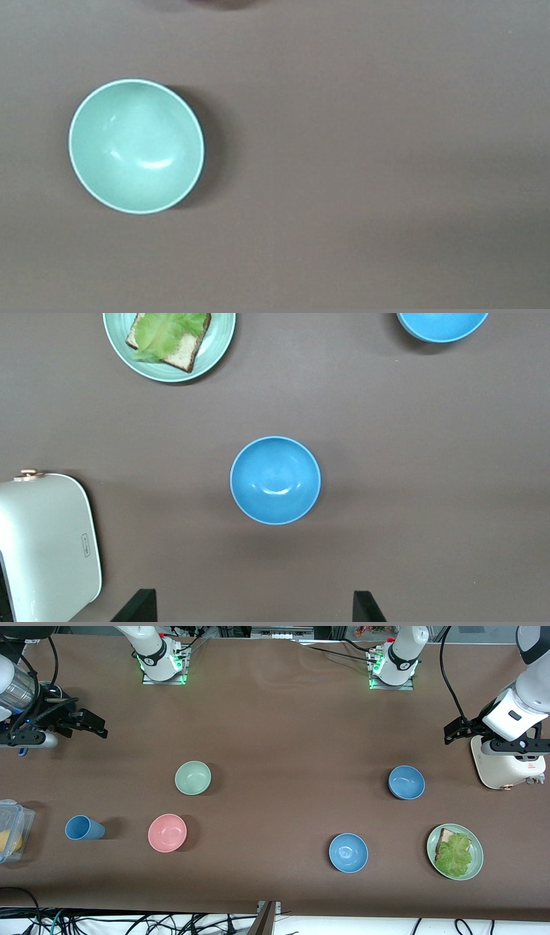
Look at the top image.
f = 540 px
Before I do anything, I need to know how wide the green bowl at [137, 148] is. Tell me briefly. My estimate is 14 centimetres.
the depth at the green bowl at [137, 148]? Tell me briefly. 58 centimetres or so.
